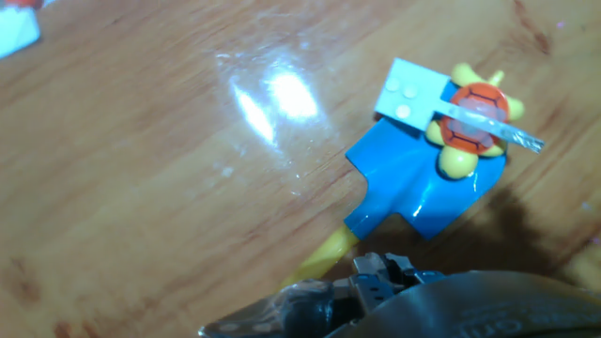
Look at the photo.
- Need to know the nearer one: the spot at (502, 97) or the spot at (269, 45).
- the spot at (502, 97)
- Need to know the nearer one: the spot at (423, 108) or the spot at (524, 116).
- the spot at (423, 108)
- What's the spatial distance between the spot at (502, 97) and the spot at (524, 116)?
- approximately 65 millimeters
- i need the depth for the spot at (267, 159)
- approximately 350 millimeters
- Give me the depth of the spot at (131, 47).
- approximately 348 millimeters
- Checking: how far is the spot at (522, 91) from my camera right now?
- approximately 346 millimeters
